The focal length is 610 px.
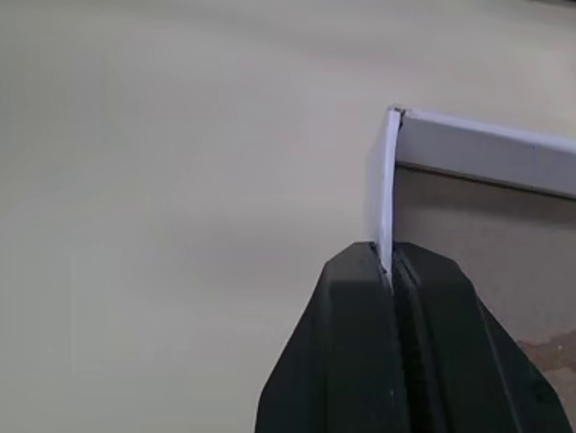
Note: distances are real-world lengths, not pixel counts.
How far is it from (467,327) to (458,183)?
0.152ft

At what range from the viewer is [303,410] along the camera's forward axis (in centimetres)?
6.3

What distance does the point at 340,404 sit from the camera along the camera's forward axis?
60 mm

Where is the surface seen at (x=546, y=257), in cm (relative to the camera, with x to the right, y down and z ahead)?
(4.9, 0.8, 11.2)

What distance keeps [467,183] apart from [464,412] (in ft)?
0.193

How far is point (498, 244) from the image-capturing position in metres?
0.109

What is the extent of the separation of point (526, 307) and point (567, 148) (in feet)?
0.099

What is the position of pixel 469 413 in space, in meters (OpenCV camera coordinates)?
(0.018, 0.020, 0.059)

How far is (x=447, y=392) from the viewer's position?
6.1cm

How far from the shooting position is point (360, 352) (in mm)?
65

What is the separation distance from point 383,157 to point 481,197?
0.026 meters

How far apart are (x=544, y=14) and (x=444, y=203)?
0.123 m

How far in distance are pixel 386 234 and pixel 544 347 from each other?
40 mm

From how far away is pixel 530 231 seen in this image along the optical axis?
0.368ft

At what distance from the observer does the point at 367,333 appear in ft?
0.222

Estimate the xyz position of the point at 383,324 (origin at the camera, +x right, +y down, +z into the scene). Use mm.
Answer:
(11, 12, 69)

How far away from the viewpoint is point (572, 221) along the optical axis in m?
0.115

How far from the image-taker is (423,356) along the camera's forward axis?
66 mm
